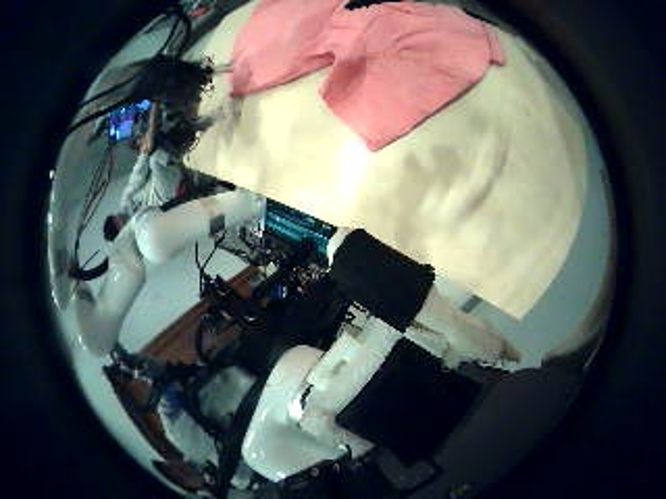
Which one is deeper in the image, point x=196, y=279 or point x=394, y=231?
point x=196, y=279
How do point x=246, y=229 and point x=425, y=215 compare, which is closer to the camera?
point x=425, y=215
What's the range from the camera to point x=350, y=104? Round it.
roughly 8 inches
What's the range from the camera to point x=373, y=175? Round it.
roughly 9 inches
